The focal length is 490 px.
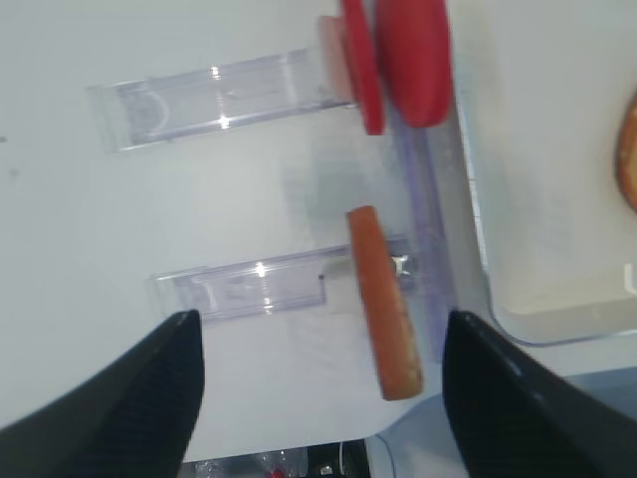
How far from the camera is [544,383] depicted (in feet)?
0.274

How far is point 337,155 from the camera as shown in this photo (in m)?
0.287

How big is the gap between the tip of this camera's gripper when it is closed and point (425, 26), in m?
0.135

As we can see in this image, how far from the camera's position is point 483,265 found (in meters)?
0.296

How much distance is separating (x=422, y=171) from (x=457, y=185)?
0.022 m

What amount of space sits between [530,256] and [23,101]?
0.313m

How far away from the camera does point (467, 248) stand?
29.5 cm

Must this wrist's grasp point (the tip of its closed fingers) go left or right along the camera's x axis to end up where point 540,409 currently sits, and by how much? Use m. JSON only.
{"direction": "right", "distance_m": 0.033}

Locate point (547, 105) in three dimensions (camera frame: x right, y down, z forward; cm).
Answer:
(13.0, -6.4, 27.9)

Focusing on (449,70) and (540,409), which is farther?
(449,70)

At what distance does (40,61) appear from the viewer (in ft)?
0.921

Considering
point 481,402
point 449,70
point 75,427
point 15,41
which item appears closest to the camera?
point 75,427

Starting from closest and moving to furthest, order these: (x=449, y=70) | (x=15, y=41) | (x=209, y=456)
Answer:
(x=449, y=70) < (x=15, y=41) < (x=209, y=456)

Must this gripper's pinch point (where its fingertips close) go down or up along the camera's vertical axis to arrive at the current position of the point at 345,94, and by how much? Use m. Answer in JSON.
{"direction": "up", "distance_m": 0.088}

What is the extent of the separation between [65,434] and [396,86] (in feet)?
0.640

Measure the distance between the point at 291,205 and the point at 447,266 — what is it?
0.335ft

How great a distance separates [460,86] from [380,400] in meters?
0.199

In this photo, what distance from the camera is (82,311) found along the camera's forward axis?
1.011 ft

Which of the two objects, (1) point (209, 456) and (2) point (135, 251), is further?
(1) point (209, 456)

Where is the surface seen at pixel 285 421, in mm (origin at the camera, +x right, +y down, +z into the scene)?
(-23, 132, 319)

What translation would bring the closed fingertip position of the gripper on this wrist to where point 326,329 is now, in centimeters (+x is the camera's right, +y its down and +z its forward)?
(0.3, 4.2, 18.5)

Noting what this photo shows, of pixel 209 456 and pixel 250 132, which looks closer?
pixel 250 132

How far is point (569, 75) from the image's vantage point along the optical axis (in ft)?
0.906

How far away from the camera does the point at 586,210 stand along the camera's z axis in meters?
0.291

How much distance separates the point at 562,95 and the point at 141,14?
241 mm

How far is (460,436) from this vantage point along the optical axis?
109 millimetres

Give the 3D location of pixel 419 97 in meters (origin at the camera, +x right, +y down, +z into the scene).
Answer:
(0.043, -0.053, 0.213)
